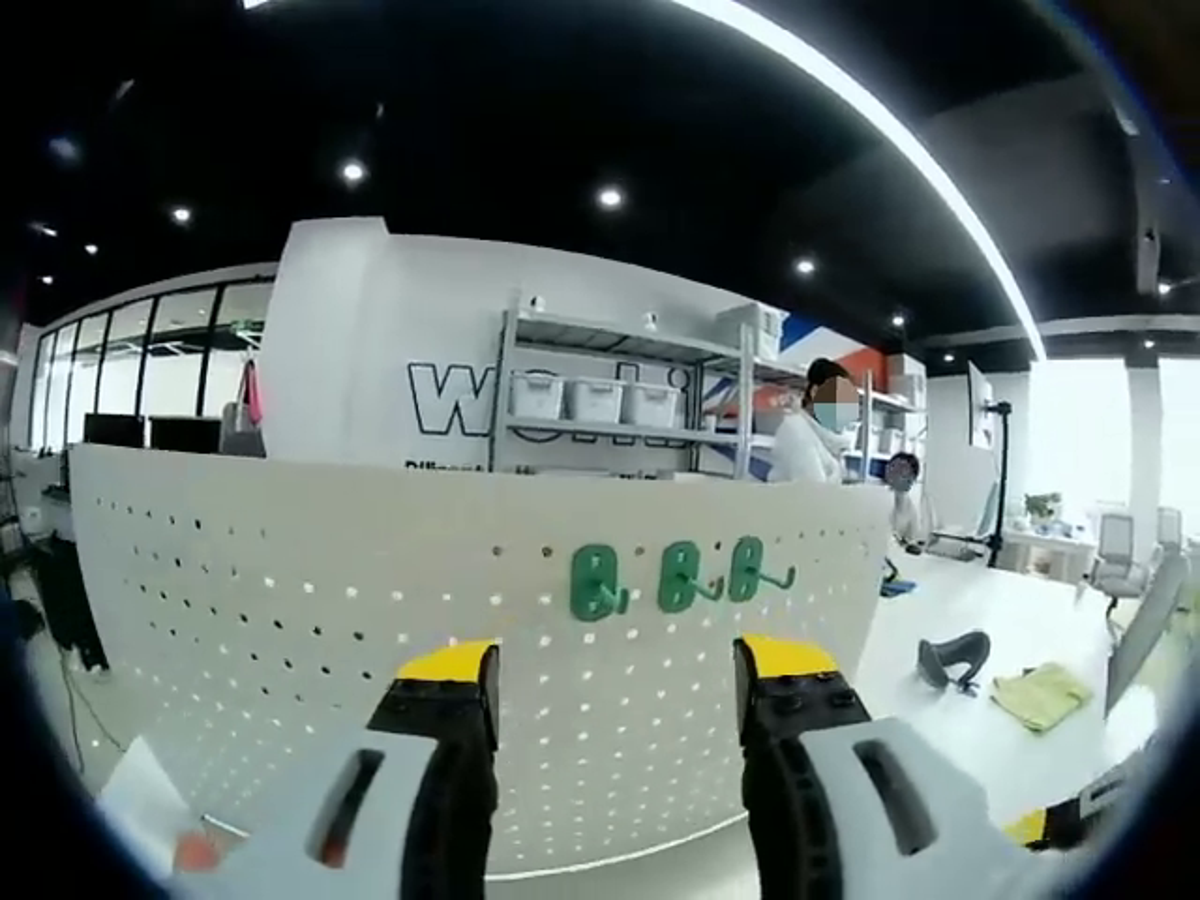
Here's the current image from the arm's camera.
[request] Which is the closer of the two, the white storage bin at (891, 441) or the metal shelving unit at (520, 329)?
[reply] metal shelving unit
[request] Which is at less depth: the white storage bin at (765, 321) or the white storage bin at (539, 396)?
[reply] white storage bin at (539, 396)
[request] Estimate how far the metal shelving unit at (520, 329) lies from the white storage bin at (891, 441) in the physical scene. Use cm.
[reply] 341.0
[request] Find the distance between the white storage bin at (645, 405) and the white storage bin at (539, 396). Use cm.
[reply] 59.5
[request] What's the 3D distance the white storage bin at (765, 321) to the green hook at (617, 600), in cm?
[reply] 284.1
